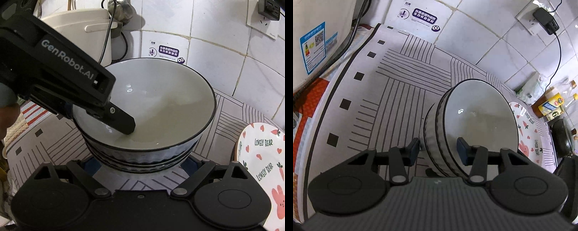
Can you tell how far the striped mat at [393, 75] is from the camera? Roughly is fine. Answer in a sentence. I'd say 0.23 metres.
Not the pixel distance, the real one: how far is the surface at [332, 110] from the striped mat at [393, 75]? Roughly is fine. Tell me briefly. Best guess: 0.12 metres.
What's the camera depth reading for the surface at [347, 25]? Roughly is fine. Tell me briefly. 0.16 metres.
